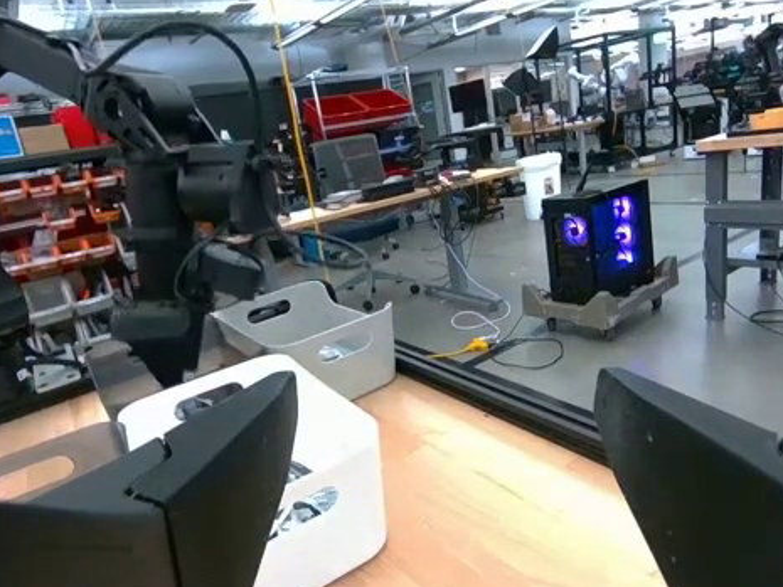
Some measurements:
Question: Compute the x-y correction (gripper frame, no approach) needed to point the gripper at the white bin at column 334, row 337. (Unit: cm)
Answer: 6.3 left, 15.7 down

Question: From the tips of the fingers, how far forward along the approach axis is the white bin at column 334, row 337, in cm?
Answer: 36.2

